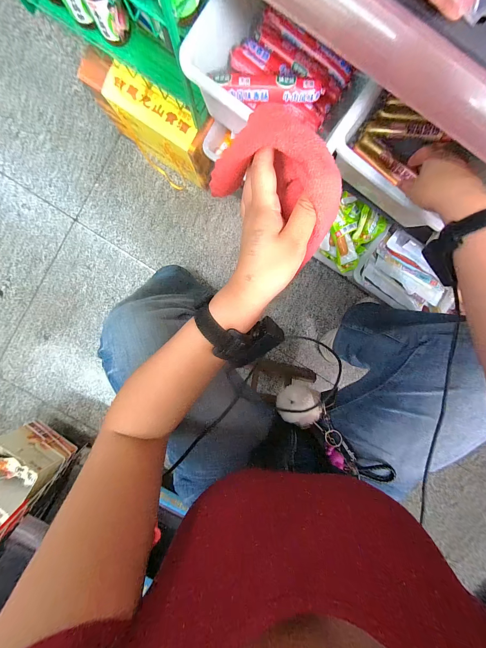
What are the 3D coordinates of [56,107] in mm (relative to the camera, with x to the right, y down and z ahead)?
(-567, -657, 751)

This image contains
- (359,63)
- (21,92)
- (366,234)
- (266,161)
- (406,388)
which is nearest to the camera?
(266,161)

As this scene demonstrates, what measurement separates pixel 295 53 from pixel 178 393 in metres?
0.559

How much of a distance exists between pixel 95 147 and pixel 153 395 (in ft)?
2.889

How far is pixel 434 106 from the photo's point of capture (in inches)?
10.36

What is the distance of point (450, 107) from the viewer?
0.846ft

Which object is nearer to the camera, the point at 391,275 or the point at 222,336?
the point at 222,336

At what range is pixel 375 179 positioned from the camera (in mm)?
381

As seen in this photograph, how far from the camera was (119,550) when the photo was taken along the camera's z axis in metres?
0.218

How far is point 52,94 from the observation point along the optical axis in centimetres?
74.5

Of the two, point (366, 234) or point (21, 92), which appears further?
point (21, 92)

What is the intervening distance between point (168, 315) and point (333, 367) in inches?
25.89

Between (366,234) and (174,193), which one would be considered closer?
(366,234)

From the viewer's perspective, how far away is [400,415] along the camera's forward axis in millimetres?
406

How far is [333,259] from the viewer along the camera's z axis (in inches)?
24.27

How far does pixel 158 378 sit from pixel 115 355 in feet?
0.302

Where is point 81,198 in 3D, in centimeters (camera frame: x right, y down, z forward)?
(-51.7, -40.1, 78.9)

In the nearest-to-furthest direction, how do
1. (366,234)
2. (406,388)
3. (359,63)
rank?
(359,63), (406,388), (366,234)

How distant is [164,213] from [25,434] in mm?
793

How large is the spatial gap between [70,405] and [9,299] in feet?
1.347

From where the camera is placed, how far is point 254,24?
0.403 metres

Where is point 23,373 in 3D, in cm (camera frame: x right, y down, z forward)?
(-75.6, 16.9, 85.1)

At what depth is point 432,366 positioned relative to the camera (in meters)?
0.388
